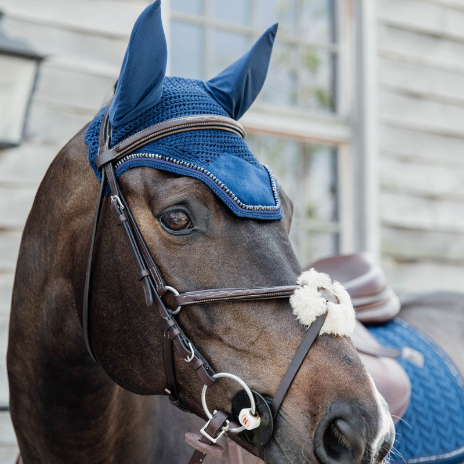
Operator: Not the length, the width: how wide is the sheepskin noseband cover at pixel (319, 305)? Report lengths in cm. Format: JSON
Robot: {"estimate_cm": 9.6}
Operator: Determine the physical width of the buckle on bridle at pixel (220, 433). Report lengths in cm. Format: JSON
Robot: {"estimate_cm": 3.8}
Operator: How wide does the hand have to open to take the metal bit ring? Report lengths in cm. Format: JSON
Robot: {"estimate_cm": 7.4}
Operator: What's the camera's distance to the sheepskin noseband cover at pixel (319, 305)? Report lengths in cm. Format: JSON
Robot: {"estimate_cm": 111.6}
